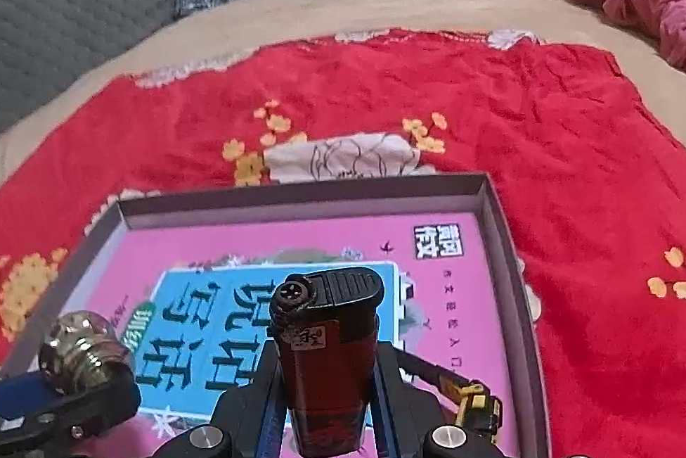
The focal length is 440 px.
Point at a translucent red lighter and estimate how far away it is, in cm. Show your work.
Position in the image: (329, 371)
Edge pixels: (283, 370), (375, 357)
Size in pixels = √((375 − 283)² + (370 − 357)²) = 93 px
True size ≈ 2.2 cm
Distance from the camera = focal length × true size / size in pixels = 440 × 2.2 / 93 = 10.4 cm
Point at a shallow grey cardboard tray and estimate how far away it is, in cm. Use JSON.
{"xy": [528, 392], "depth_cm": 17.5}
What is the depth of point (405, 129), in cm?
39.0
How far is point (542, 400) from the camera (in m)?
0.157
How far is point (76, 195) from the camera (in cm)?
41.7
